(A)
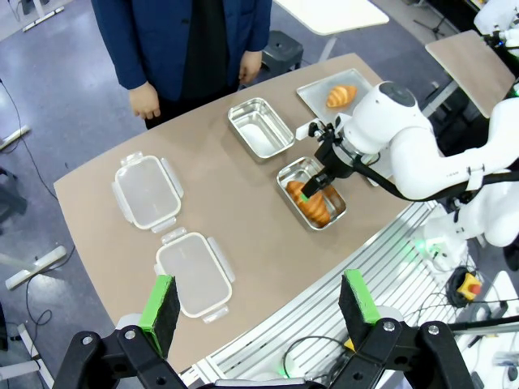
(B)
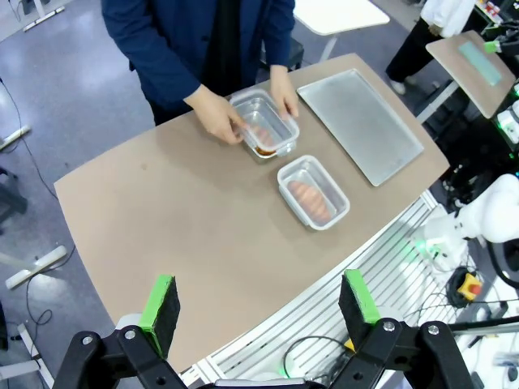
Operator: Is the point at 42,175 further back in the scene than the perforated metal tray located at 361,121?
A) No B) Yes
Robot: B
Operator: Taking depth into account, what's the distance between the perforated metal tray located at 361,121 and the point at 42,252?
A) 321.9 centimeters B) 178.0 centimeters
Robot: B
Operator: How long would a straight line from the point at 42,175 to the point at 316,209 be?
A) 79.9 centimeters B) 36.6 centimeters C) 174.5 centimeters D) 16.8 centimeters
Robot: C
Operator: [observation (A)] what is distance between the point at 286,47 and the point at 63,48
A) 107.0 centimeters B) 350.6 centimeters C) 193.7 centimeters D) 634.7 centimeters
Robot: C
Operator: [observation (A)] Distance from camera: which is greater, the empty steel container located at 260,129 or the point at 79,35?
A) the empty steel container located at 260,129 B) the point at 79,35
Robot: B
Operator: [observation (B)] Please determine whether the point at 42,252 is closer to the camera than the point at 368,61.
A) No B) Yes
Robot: B
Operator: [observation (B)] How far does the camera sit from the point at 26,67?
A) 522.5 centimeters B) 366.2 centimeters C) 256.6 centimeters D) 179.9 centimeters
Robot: D
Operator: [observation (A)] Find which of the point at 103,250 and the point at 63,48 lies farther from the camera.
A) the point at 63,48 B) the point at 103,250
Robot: A
